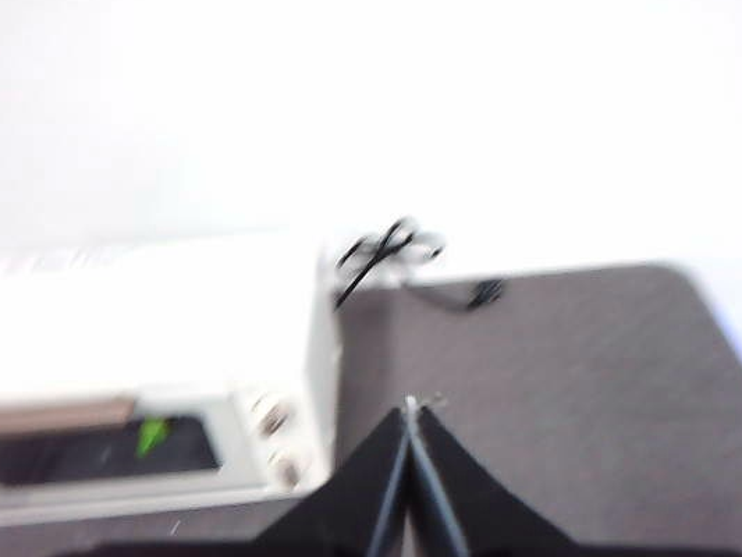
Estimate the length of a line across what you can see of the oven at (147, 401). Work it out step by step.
Real size: about 28.2 cm
Edges: (132, 246), (158, 509)
Size in pixels = sqrt((158 - 132)^2 + (509 - 246)^2) = 264 px
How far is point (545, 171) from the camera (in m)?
0.846
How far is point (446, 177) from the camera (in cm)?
84.4
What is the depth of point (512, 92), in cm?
77.8
